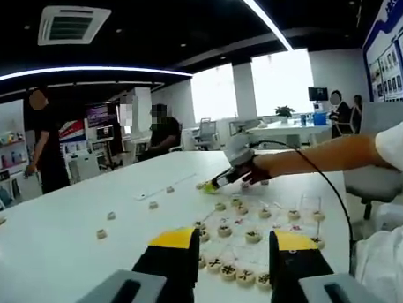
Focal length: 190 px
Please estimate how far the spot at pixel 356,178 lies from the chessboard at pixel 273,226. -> Somewhere around 3.1 feet.
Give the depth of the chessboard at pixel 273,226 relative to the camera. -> I'd estimate 1.1 feet.
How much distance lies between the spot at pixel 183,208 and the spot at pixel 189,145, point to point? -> The distance is about 13.8 feet.
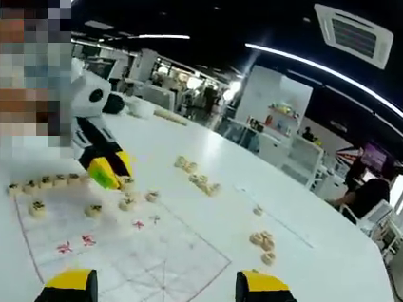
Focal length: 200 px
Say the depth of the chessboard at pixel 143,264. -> Looks like 0.7 feet.
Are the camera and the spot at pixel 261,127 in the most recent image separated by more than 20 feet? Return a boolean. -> False
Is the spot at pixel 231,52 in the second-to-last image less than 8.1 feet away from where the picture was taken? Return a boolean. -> False
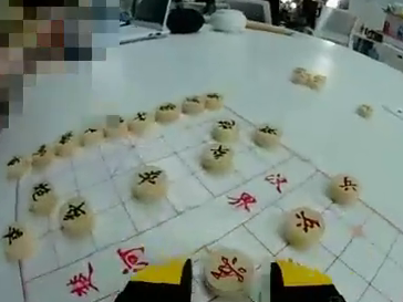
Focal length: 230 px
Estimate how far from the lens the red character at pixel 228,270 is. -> Estimated at 0.4 feet.
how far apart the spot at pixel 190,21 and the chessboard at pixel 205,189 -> About 2.4 feet.
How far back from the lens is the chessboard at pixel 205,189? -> About 0.6 feet.
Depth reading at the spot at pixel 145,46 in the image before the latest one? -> Around 16.4 feet.
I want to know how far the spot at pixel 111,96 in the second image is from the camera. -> Maybe 2.8 feet.
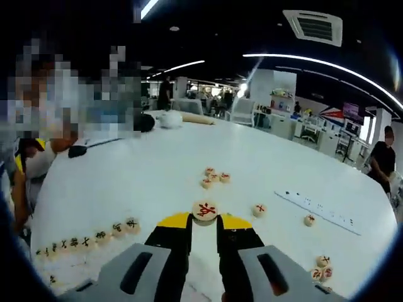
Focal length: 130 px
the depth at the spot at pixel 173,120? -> Roughly 2.4 feet.
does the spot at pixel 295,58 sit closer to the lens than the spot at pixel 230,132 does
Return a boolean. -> False
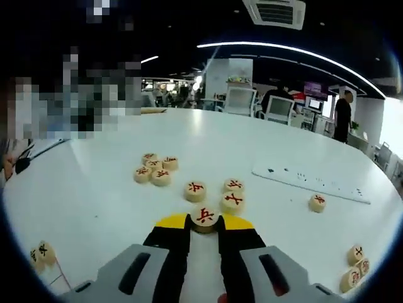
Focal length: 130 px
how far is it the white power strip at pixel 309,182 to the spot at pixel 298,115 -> It comes to 9.0 feet.
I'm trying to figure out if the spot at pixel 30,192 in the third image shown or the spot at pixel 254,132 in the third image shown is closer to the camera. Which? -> Pretty sure it's the spot at pixel 30,192 in the third image shown.
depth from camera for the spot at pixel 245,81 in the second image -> I'd say 17.2 feet.
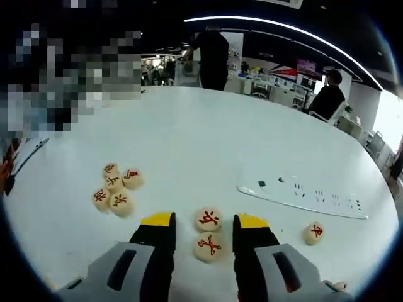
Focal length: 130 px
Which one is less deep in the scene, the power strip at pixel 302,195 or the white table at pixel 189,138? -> The power strip is nearer.
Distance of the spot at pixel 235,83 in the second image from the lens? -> The spot at pixel 235,83 in the second image sits about 17.4 feet away.
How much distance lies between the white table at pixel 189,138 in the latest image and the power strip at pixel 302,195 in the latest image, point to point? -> Just about 0.7 feet.
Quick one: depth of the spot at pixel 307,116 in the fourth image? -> About 11.2 feet.
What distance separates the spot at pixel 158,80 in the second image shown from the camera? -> 17.1 feet.
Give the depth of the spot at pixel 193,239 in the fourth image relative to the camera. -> Depth: 0.6 feet.
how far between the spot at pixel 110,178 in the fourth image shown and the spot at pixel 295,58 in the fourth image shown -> Straight line: 14.9 feet.
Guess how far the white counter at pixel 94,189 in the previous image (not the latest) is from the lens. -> The white counter at pixel 94,189 in the previous image (not the latest) sits about 0.5 feet away.
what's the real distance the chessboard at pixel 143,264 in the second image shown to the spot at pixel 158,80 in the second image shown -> Looks like 18.1 feet.
